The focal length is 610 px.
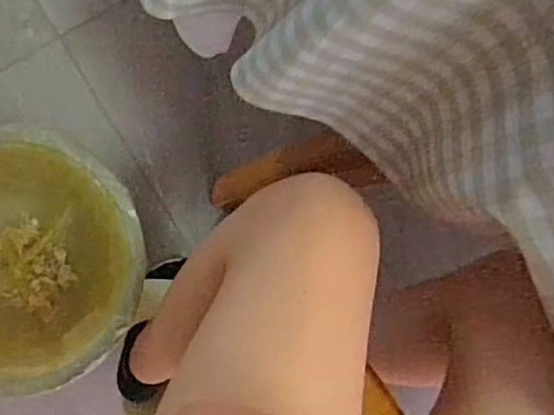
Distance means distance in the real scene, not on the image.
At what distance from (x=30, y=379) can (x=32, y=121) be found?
0.445m

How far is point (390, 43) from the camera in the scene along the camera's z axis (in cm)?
38.4

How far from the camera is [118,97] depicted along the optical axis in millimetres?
895

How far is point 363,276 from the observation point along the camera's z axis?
460mm

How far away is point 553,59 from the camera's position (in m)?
0.318

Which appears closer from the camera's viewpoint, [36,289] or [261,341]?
[261,341]

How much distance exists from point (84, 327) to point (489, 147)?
1.358ft

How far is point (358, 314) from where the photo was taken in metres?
0.453

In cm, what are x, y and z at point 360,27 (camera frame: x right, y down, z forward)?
(4.2, -10.0, 37.6)

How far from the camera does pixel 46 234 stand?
2.645ft

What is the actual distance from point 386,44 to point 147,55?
0.588 meters

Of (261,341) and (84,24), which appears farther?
(84,24)

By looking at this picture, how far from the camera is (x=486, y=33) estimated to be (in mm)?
350

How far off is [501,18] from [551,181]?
8.2 cm

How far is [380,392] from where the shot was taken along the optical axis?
52.1 centimetres

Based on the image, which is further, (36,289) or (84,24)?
(84,24)

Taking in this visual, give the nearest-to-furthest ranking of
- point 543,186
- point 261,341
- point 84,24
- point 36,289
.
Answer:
point 543,186 < point 261,341 < point 36,289 < point 84,24

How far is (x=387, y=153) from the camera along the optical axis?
0.497m

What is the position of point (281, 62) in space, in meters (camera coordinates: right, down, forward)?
(-0.001, -0.099, 0.443)

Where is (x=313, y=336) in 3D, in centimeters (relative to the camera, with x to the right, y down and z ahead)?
(2.1, 8.8, 42.7)

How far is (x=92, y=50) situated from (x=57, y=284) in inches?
13.95

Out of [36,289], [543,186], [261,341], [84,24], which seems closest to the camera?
[543,186]

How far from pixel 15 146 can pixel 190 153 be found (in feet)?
1.225
